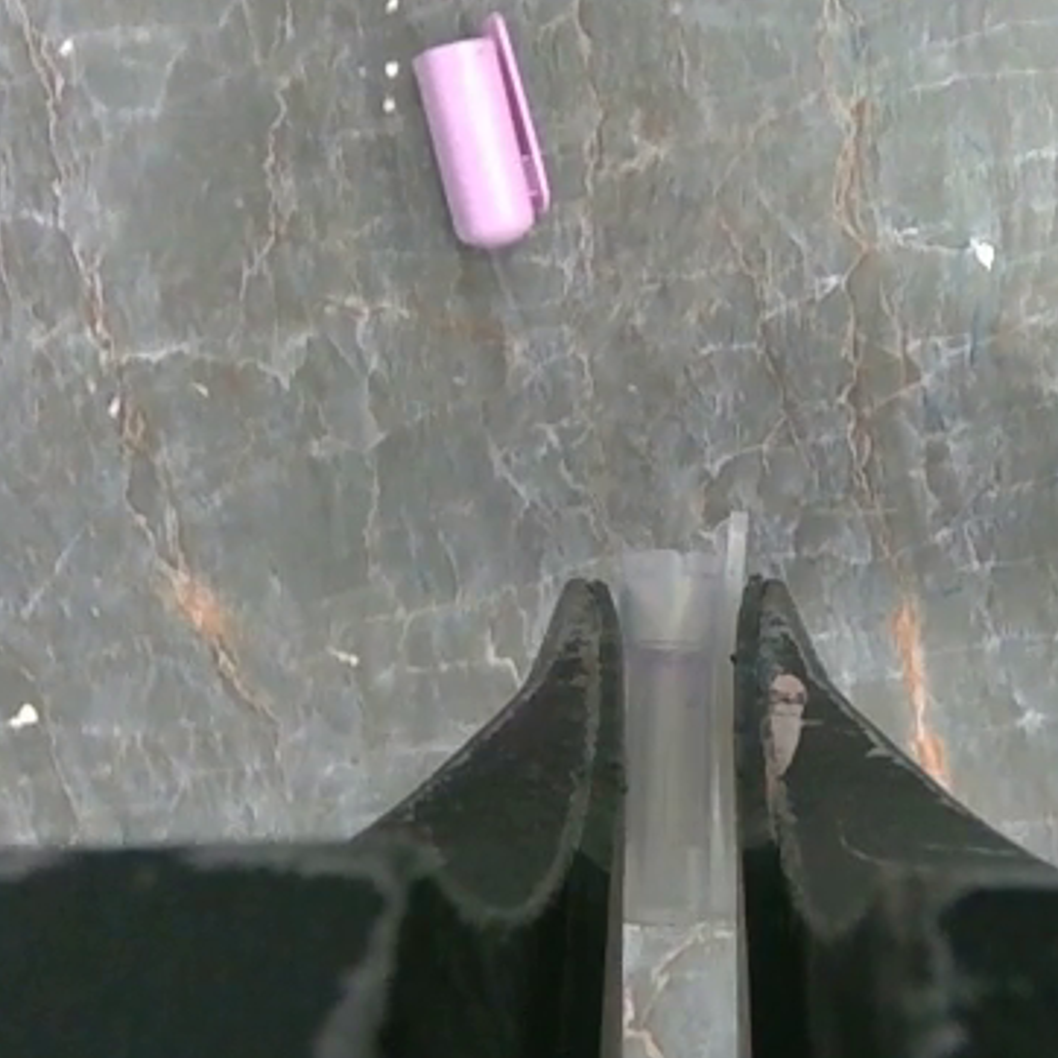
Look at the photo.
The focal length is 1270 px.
The purple cap is how far from the camera? Roughly is fine. Answer in a sentence.
Answer: The depth of the purple cap is 10 inches.
